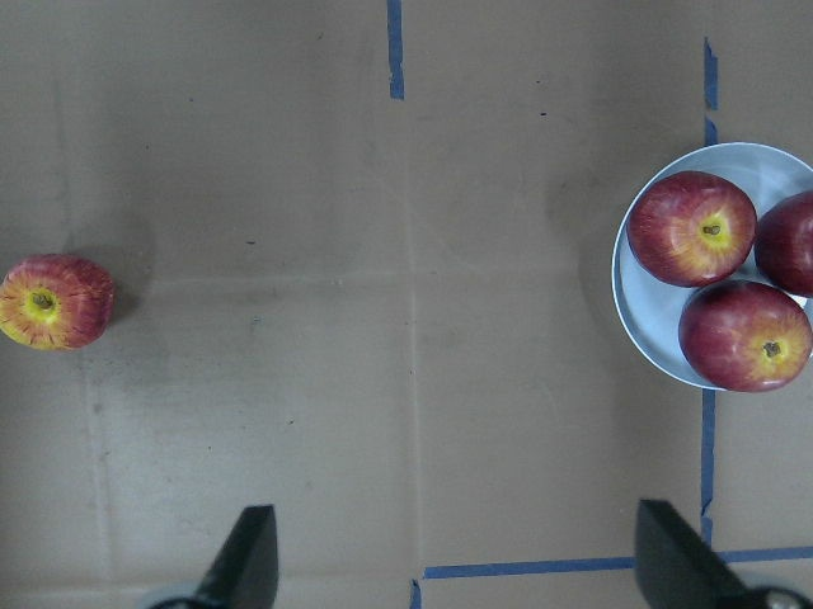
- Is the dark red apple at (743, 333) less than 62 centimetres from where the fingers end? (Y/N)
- Y
